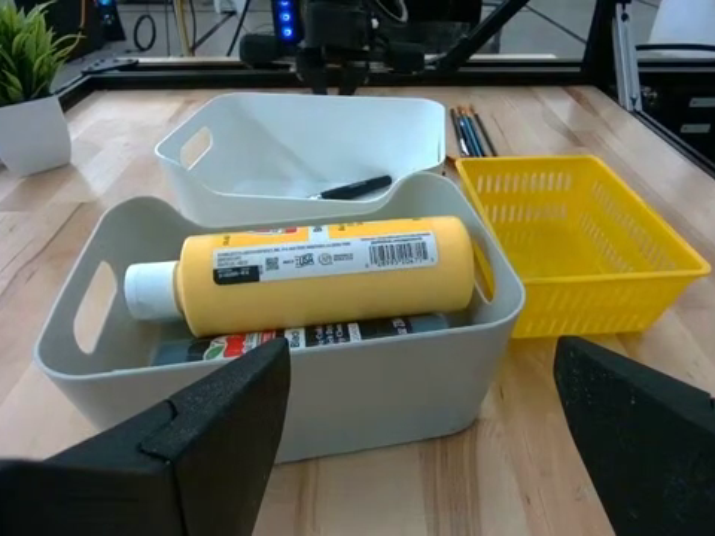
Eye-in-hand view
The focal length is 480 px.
How far is the white cap from me, looking through this camera? Measure in centimeters. No need to be exact. ~23 cm
What is the forward (approach-axis) distance from the jaw tips to the yellow bottle? Measure in centimeters. No need to be exact. ~11 cm
Which side of the fingers is the white cap on, and how far over? Measure in centimeters. No need to be exact. left: 12 cm
How far laterally do the gripper fingers have to travel to be aligned with the yellow bottle? Measure in centimeters. No need to be exact. left: 5 cm
